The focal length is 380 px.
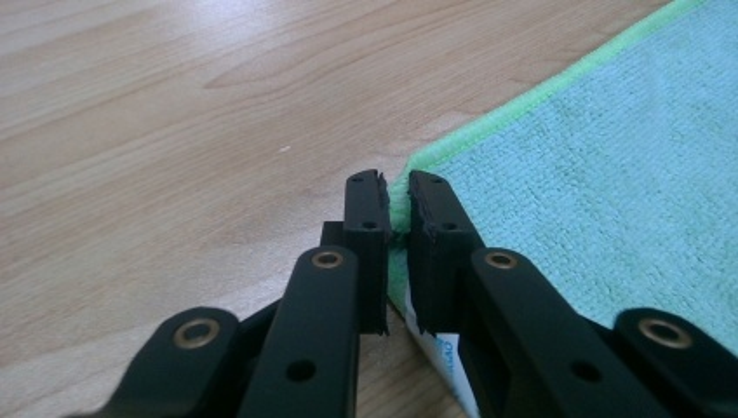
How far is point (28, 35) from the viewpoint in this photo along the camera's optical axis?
0.14 meters

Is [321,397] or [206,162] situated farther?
[206,162]

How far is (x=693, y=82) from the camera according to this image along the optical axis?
0.15 metres

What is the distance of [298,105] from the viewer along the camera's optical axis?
5.21 inches

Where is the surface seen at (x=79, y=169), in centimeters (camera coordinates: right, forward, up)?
(-8.9, 11.6, 1.2)

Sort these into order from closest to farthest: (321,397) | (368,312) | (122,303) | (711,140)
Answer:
(321,397), (368,312), (122,303), (711,140)

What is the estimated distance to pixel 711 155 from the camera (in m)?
0.13

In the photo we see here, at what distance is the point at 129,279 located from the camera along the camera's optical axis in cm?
10.4

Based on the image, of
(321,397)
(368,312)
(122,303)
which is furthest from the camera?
(122,303)

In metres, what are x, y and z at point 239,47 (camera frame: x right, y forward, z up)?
(-0.048, 0.141, 0.060)

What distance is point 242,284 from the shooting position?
0.347 ft

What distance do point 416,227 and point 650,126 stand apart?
0.339 feet

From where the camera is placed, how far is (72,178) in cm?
11.4

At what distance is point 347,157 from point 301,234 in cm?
3.0

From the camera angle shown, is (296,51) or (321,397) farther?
(296,51)

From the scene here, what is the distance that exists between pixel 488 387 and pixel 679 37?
0.18 m

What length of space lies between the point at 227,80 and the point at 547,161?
11.3 centimetres

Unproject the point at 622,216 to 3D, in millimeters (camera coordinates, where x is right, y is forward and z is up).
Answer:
(76, 111, -3)

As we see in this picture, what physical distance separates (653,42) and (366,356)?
0.576 ft

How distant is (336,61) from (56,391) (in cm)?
12.9

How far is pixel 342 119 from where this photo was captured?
0.431 feet

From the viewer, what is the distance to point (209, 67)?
136 mm

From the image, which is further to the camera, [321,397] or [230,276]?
[230,276]
